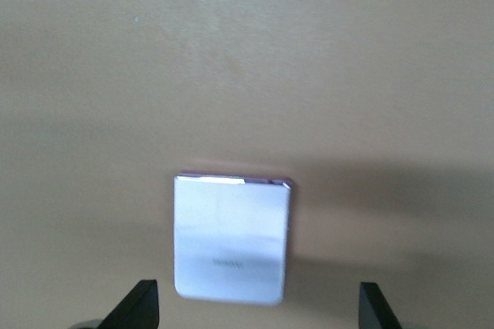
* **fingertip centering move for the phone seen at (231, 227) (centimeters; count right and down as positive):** -2, -1
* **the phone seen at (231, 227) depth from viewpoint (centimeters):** 22
